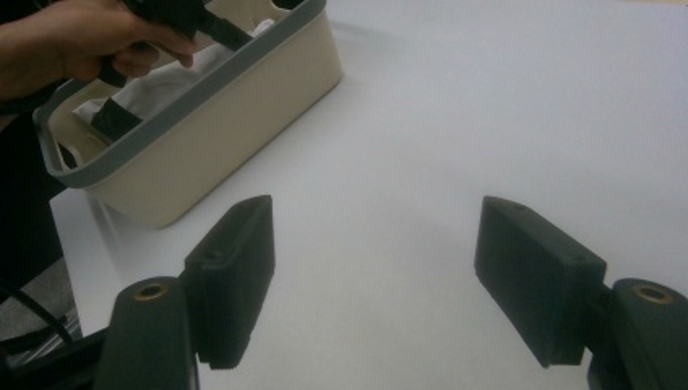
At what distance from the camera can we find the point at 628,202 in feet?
0.648

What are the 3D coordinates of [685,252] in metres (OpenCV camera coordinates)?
(0.170, 0.029, 0.174)

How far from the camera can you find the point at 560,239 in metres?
0.077

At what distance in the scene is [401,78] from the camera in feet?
1.093

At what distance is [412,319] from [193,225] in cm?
20.3

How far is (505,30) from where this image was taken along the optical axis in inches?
12.95

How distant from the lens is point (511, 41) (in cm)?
31.5

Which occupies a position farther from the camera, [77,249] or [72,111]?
[72,111]

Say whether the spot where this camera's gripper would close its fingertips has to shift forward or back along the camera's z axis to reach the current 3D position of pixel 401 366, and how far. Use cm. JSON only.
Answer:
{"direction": "forward", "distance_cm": 7.2}

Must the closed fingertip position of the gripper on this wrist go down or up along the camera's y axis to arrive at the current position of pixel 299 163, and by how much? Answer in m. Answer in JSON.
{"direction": "up", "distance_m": 0.034}

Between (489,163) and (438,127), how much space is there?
0.177 feet

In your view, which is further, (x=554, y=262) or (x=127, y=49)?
(x=127, y=49)

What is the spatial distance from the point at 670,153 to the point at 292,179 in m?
0.253

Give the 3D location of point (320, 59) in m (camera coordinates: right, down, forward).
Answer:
(-0.021, -0.127, 0.329)

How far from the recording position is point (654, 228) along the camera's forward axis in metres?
0.185

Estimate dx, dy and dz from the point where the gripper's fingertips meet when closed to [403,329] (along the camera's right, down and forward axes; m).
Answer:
(0.024, 0.068, 0.083)

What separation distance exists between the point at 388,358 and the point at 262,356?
0.254ft

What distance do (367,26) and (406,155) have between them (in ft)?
0.728

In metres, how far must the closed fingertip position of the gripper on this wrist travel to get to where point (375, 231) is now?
0.130

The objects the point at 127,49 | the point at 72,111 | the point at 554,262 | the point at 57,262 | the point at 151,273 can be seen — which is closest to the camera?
the point at 554,262

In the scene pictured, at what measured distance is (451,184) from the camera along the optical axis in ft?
0.799

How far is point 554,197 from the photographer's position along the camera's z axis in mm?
214

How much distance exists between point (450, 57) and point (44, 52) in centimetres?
35.0

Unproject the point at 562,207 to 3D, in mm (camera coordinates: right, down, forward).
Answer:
(130, 7, 208)

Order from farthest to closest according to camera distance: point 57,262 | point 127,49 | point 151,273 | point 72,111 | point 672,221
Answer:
point 57,262, point 72,111, point 127,49, point 151,273, point 672,221

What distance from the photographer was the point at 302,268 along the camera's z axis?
24.1cm

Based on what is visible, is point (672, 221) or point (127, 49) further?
point (127, 49)
